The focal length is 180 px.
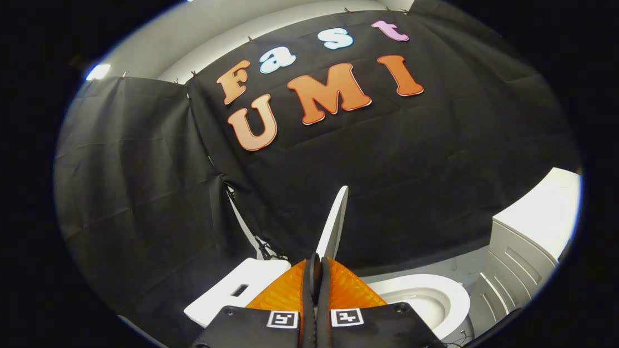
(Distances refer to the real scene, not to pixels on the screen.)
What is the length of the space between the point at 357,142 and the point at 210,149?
2.979 feet

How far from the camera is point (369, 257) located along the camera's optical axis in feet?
3.103

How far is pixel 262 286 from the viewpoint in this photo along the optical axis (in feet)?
1.061

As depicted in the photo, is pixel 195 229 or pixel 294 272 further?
pixel 195 229

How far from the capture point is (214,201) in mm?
984

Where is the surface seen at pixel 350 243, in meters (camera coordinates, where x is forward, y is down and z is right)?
(0.961, 0.462, 0.234)

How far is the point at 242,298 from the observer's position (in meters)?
0.280

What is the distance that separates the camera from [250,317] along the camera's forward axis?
55 mm

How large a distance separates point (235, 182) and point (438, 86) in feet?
4.431

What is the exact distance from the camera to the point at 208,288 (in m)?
0.653

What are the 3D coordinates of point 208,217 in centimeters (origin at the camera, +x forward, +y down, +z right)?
(90.1, 27.4, -58.3)

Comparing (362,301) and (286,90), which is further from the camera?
(286,90)

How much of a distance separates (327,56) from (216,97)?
0.781m

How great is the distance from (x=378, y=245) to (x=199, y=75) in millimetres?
1905

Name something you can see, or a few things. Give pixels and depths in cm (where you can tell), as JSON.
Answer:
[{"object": "open toilet bowl", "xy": [428, 298]}, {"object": "raised toilet lid", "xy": [333, 223]}, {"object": "tank", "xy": [233, 290], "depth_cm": 32.1}]

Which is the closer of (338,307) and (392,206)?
(338,307)

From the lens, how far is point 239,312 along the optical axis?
5.8 cm

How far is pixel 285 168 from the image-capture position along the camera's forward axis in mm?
977
